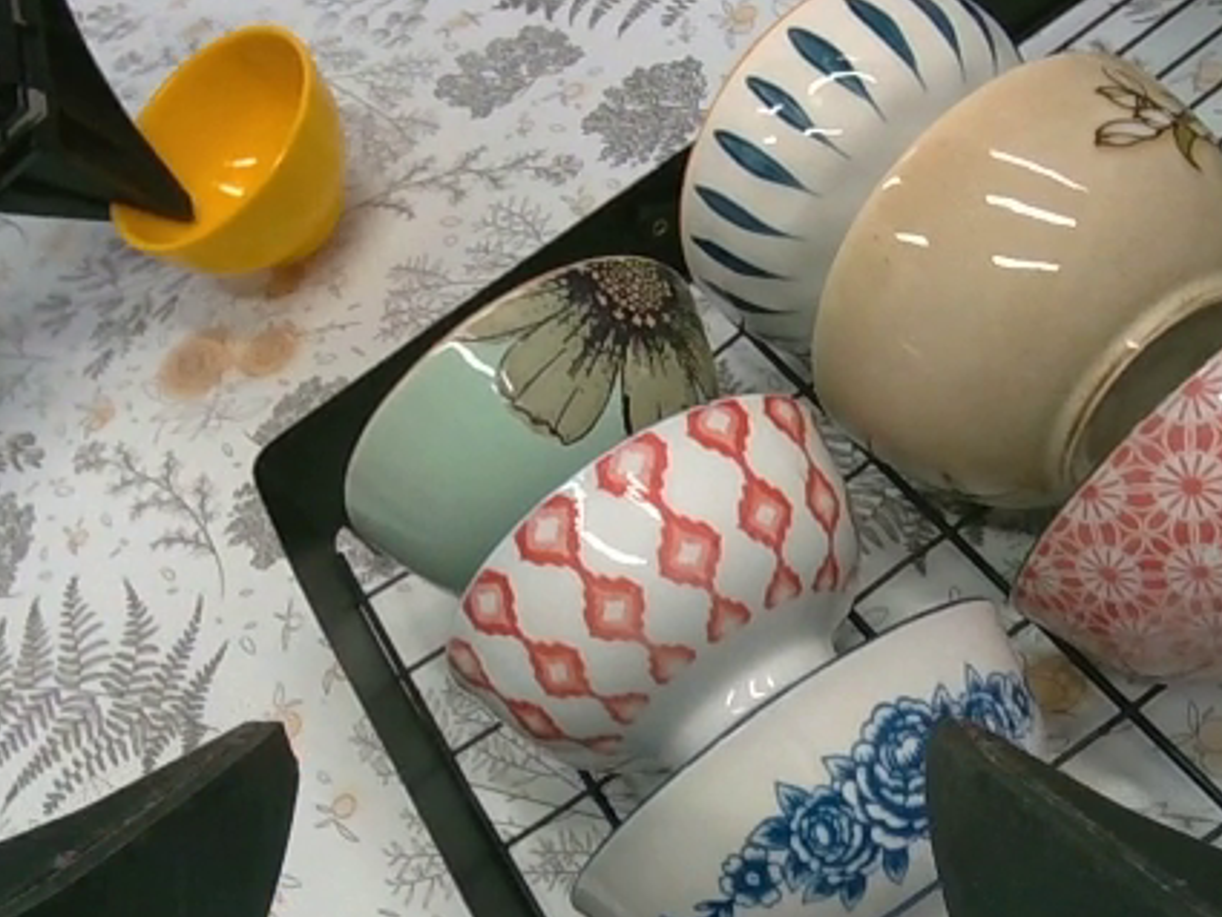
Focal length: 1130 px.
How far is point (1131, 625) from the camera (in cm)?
23.9
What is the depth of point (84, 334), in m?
0.547
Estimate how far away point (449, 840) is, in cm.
30.8
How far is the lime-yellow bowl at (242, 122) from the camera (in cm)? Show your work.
Physical span: about 10.7 cm
Edge pixels: (210, 270), (278, 27)
Span in pixels = sqrt((278 - 210)^2 + (270 - 27)^2) = 252 px
Depth = focal length * physical span / span in pixels = 1130 * 10.7 / 252 = 48.0 cm
